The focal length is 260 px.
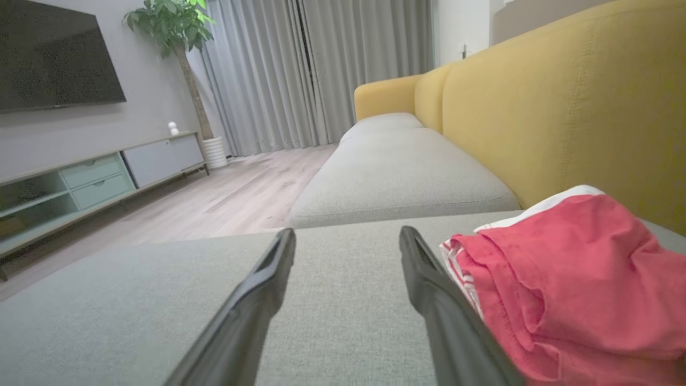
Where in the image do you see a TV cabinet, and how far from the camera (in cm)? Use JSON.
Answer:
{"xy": [101, 177], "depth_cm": 181.9}

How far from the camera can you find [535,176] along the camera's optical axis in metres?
0.55

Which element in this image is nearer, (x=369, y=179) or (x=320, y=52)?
(x=369, y=179)

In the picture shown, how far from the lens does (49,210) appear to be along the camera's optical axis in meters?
1.62

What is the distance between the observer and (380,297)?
26.9cm

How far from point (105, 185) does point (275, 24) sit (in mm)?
2660

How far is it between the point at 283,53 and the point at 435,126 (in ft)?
8.69

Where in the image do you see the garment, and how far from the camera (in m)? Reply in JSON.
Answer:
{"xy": [568, 284], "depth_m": 0.165}

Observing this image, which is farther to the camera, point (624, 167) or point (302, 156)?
point (302, 156)

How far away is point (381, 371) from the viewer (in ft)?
0.65

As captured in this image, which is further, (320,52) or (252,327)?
(320,52)

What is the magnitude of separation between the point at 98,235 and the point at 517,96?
237.2 centimetres

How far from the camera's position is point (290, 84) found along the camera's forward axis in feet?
11.30

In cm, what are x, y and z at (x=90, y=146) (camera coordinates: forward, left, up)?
(204.3, 202.9, 54.3)

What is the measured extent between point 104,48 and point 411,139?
272.2cm

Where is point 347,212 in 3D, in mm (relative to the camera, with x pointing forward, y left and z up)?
(614, -9, 5)

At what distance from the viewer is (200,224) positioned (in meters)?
1.61

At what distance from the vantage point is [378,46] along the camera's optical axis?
316.4 centimetres

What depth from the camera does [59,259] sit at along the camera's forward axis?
1.45 m
